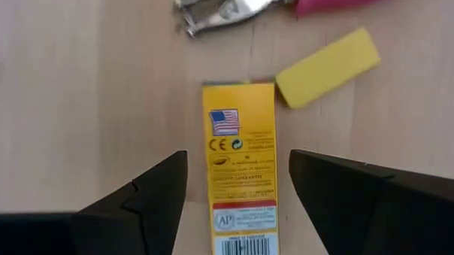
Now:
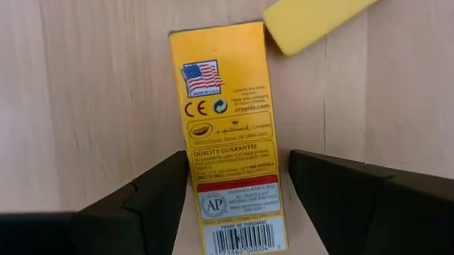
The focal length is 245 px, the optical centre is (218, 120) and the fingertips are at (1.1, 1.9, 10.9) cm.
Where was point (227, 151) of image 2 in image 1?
[239, 178]
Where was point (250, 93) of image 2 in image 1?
[261, 136]
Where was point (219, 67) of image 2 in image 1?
[238, 114]
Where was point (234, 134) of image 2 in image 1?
[246, 166]
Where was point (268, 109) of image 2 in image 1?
[273, 148]
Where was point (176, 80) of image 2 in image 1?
[204, 121]
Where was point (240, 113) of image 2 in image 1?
[252, 150]
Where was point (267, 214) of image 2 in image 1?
[266, 230]
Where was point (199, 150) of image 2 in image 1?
[217, 176]
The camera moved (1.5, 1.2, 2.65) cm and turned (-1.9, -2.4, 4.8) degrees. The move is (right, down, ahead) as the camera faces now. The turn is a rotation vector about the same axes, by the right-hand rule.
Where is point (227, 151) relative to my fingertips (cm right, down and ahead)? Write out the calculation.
Match in image 1: (239, 178)
Lens distortion: small
Without the rotation = (239, 178) rotated by (1.9, 2.4, -4.8) degrees = (254, 167)
Disparity in x = 254 - 227 = 27 px
Pixels from centre = 254 - 218 = 36 px
Depth = (focal length * move right - pixels from centre * move ahead) / disparity = (245 * 1.5 - 36 * 2.65) / 27 = (367.5 - 95.4) / 27 = 272.1 / 27 = 10.1 cm
Right of the camera = (x - centre x) * depth / focal length = (227 - 218) * 10.1 / 245 = 0.4 cm
Down from the camera = (y - centre y) * depth / focal length = (151 - 120) * 10.1 / 245 = 1.3 cm
Offset = (right, down, depth) - fingertips = (0.4, 1.3, 10.1) - (1.1, 1.9, 10.9) = (-0.7, -0.6, -0.8) cm
Between the fingers? yes
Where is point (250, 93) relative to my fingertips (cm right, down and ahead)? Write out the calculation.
Match in image 1: (261, 136)
Lens distortion: small
Without the rotation = (261, 136) rotated by (1.9, 2.4, -4.8) degrees = (272, 124)
Disparity in y = 124 - 93 = 31 px
Pixels from centre = 124 - 120 = 4 px
Depth = (focal length * move down - pixels from centre * move ahead) / disparity = (245 * 1.2 - 4 * 2.65) / 31 = (294 - 10.6) / 31 = 283.4 / 31 = 9.1 cm
Right of the camera = (x - centre x) * depth / focal length = (250 - 218) * 9.1 / 245 = 1.2 cm
Down from the camera = (y - centre y) * depth / focal length = (93 - 120) * 9.1 / 245 = -1.0 cm
Offset = (right, down, depth) - fingertips = (1.2, -1.0, 9.1) - (1.1, 1.9, 10.9) = (0.1, -2.9, -1.8) cm
Between the fingers? no
